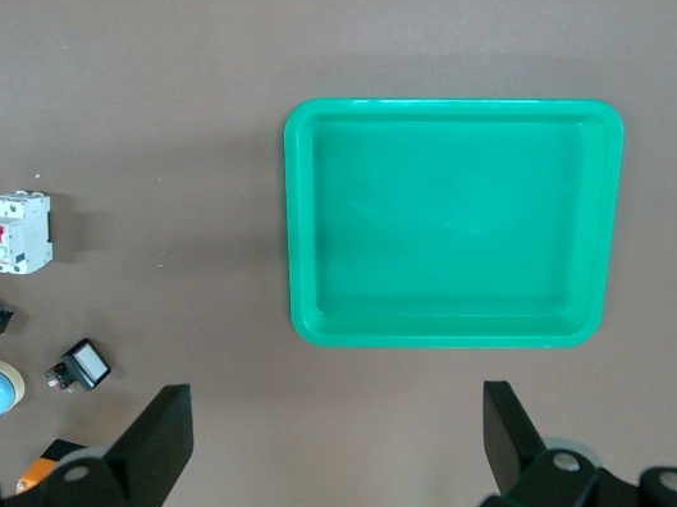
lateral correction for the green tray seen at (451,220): right
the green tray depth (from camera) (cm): 52.8
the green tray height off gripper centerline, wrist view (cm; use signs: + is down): -0.7
